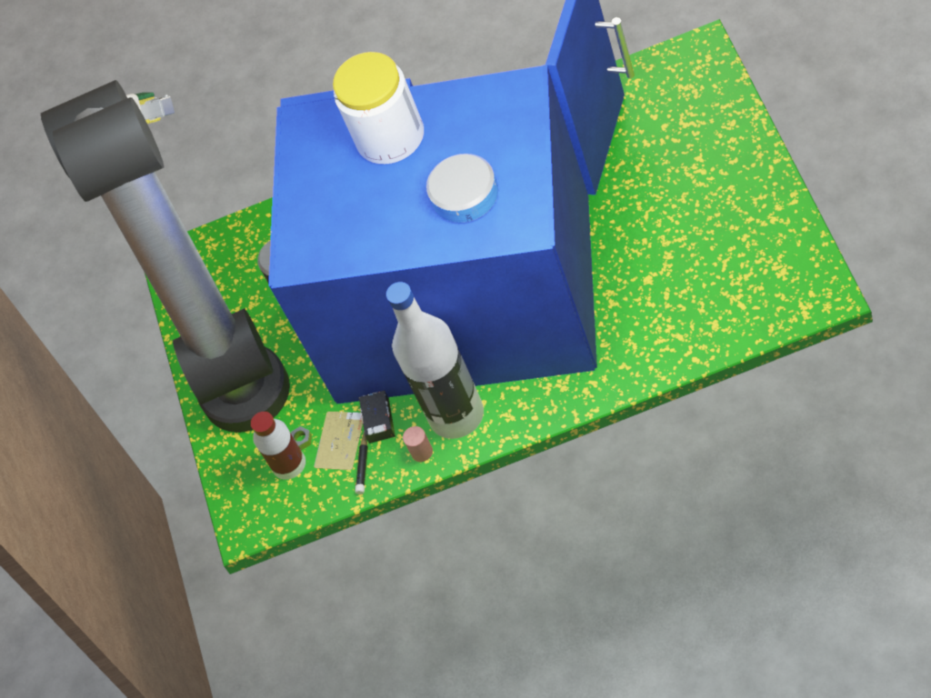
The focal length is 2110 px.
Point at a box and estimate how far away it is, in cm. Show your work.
Position in the image: (376, 416)
Opposite edges: (372, 393), (380, 440)
Size in pixels = √((380 - 372)² + (440 - 393)²) = 48 px
Physical size ≈ 6.6 cm
Distance from the camera = focal length · physical size / size in pixels = 2110 · 6.6 / 48 = 290.1 cm
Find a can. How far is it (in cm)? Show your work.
Position in the image: (462, 188)
Opposite edges: (450, 156), (475, 219)
Size in pixels = √((475 - 450)² + (219 - 156)²) = 68 px
Physical size ≈ 8.8 cm
Distance from the camera = focal length · physical size / size in pixels = 2110 · 8.8 / 68 = 273.1 cm
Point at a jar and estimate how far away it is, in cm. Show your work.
Position in the image: (377, 107)
Opposite edges: (354, 55), (401, 159)
Size in pixels = √((401 - 354)² + (159 - 55)²) = 114 px
Physical size ≈ 14.4 cm
Distance from the camera = focal length · physical size / size in pixels = 2110 · 14.4 / 114 = 266.5 cm
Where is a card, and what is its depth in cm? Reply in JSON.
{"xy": [339, 441], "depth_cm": 282.1}
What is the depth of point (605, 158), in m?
2.953
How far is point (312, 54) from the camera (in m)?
4.071
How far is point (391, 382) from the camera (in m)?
2.806
